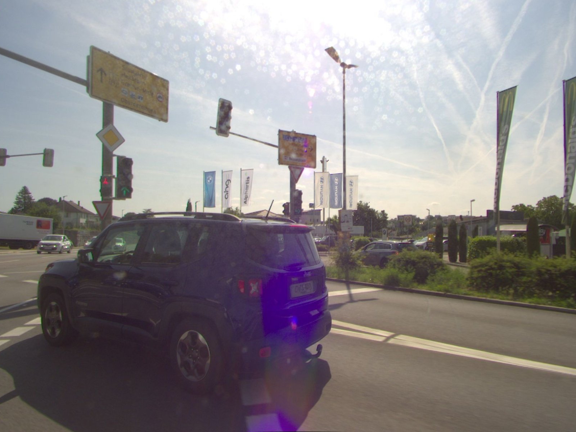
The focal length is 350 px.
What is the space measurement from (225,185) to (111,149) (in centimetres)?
2655

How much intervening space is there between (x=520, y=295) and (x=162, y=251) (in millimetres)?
8382

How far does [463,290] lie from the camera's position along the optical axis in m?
8.85

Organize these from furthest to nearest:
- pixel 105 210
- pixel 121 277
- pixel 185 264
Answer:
pixel 105 210
pixel 121 277
pixel 185 264

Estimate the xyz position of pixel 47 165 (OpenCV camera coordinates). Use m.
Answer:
(-14.36, -2.90, 21.54)

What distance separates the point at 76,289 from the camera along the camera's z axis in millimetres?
4269

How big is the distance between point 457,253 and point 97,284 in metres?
23.8

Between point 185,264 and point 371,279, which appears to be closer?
point 185,264

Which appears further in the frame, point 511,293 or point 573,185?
point 573,185

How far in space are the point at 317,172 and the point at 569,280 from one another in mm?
30390

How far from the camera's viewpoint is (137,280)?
363 cm

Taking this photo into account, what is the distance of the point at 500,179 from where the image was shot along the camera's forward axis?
1784cm

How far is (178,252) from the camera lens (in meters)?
4.06

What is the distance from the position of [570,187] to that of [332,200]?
23030mm

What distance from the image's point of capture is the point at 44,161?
2133cm

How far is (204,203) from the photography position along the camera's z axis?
122ft

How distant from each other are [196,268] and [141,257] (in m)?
1.26

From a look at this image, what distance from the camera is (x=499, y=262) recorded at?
888cm

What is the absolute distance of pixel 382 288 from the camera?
34.1 feet

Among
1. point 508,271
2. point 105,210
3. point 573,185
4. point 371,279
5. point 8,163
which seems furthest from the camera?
point 8,163

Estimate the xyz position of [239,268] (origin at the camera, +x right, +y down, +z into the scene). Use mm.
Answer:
(-420, 436, 3084)

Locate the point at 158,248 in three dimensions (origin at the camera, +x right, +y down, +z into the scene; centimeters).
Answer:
(-133, 32, 365)
